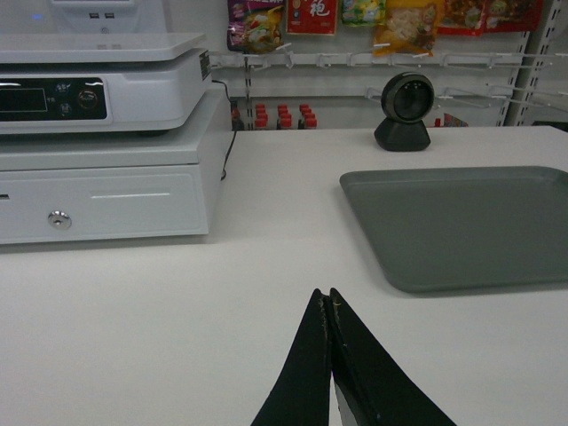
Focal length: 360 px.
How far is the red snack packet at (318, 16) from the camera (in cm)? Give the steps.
Actual span ~ 14.4 cm
Opposite edges: (288, 16), (336, 17)
Span in the image = sqrt((336 - 288)**2 + (17 - 16)**2) = 48 px
Distance = focal length * actual span / span in the image = 360 * 14.4 / 48 = 108.0 cm
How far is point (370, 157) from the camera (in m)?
0.65
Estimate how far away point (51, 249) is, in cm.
39.1
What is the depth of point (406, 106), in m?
0.66
